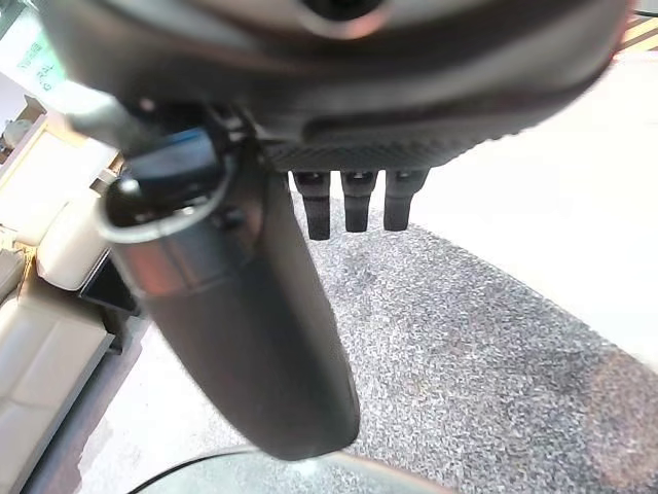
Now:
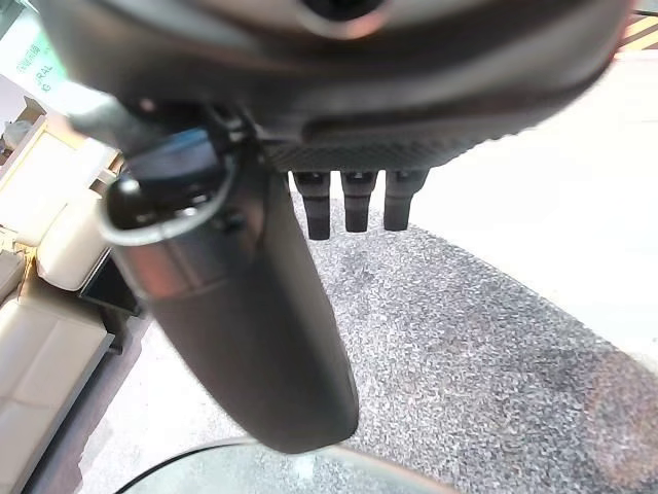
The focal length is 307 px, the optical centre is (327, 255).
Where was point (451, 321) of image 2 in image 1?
[455, 323]
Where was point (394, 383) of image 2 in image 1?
[397, 385]
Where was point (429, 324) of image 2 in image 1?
[432, 326]
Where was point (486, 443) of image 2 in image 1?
[491, 446]
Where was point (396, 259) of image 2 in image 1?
[399, 260]
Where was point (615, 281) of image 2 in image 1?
[621, 283]
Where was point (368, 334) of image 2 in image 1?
[371, 336]
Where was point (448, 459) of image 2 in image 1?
[452, 462]
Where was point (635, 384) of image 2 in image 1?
[642, 387]
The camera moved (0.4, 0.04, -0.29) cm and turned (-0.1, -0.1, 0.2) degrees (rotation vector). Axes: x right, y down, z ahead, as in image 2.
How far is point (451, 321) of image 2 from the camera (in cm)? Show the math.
In image 1: (455, 323)
Lens distortion: small
Without the rotation = (455, 323) rotated by (0.1, 0.1, -0.2) degrees = (456, 322)
Shift in x = 456 - 451 = 5 px, too small to triangulate
Depth by eye ≈ 36.9 cm
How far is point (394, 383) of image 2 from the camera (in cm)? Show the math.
In image 1: (397, 385)
Lens distortion: small
Without the rotation = (397, 385) rotated by (0.1, 0.1, -0.2) degrees = (398, 384)
Shift in x = 398 - 394 = 4 px, too small to triangulate
Depth by eye ≈ 37.8 cm
